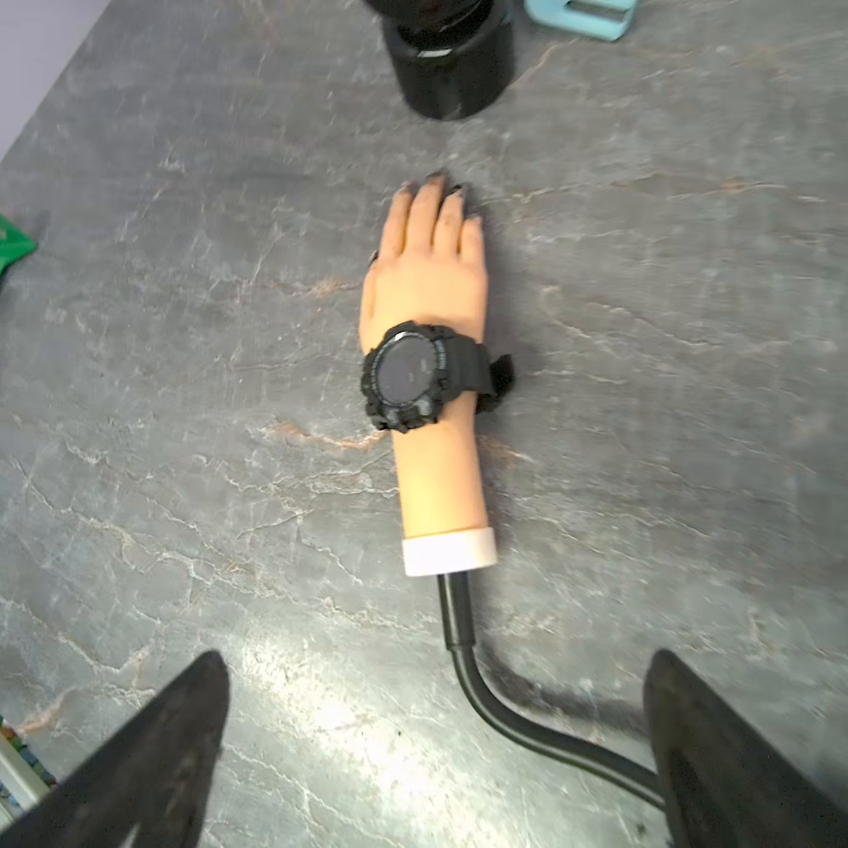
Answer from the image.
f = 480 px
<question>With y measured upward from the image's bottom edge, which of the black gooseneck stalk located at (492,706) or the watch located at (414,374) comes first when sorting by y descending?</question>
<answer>the watch</answer>
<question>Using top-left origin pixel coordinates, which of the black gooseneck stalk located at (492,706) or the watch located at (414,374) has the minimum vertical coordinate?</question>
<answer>the watch</answer>
